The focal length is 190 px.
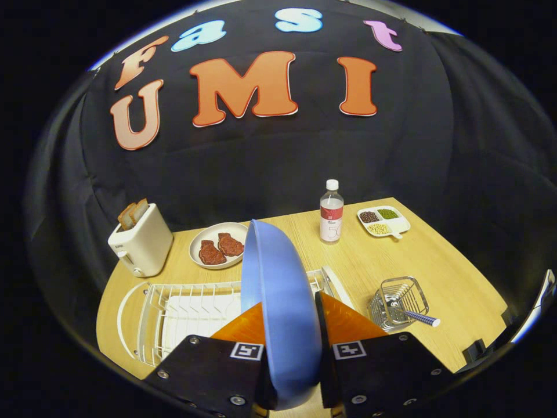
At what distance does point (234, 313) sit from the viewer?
319 millimetres

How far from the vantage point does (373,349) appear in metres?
0.051

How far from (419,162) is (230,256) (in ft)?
2.715

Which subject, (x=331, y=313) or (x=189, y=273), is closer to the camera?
(x=331, y=313)

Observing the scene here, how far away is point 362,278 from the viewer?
1.171ft

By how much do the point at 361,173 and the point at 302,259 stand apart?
0.464 metres

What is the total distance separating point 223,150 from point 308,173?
31.4cm

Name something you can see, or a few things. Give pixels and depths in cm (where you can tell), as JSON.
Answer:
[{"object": "toaster", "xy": [141, 247], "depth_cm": 37.8}, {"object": "table", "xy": [442, 273], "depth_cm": 30.1}, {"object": "blue plate", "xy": [278, 307], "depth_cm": 8.2}, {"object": "sectioned tray", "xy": [383, 221], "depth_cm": 50.3}, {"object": "spoon", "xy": [419, 317]}, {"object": "white dish rack", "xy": [181, 314], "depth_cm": 31.4}]

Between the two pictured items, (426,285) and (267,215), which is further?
(267,215)

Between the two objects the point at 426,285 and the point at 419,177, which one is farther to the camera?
the point at 419,177

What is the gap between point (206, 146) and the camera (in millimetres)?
583

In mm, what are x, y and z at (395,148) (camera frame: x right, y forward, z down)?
(466, 626, -288)

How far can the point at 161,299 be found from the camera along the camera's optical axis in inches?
13.45

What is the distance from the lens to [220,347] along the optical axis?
6.1 centimetres

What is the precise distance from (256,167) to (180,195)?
31.9 cm

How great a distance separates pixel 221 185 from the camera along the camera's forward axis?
0.661m

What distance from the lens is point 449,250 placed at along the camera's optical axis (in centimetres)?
35.6

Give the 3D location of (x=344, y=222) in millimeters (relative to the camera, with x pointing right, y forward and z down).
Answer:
(202, 555, 47)
